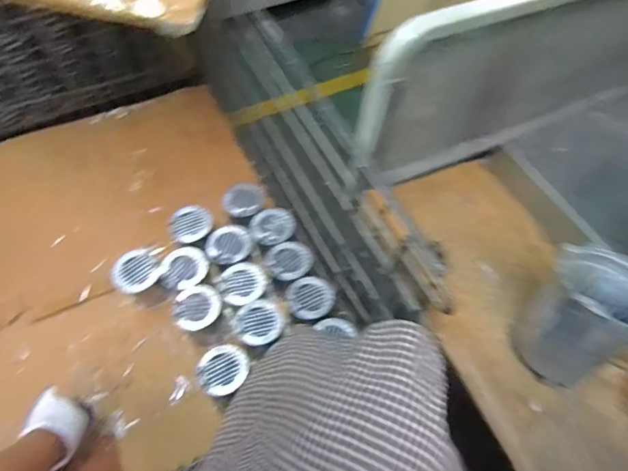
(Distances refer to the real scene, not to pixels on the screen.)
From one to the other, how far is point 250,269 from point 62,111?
46.53 inches

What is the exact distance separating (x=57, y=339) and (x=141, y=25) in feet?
2.064

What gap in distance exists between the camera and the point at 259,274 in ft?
2.647

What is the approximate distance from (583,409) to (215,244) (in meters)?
0.664

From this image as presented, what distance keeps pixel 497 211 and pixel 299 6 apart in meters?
1.936

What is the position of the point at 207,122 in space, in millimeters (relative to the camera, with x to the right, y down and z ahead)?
(-313, -331, 1177)

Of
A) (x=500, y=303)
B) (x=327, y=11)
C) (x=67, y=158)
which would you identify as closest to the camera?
(x=500, y=303)

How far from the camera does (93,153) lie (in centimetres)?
110.6

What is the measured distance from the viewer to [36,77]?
1.367m

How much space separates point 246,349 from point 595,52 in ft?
2.406

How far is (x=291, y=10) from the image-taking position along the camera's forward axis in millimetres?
2071

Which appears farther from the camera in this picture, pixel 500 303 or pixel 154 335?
pixel 154 335

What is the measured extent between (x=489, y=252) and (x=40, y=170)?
3.731ft

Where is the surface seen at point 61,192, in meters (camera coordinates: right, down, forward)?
(-0.653, -0.110, 1.038)

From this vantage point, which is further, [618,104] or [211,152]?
[211,152]

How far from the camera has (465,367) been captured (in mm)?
432

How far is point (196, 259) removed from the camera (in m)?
0.815

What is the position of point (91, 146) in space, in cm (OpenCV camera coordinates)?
(-61.6, -24.7, 111.4)

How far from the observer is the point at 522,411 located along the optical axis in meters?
0.416

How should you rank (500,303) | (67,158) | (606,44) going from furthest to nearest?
(67,158), (606,44), (500,303)

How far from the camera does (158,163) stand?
1.111m

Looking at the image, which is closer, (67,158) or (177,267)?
(177,267)

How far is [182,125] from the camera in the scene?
1.167 metres
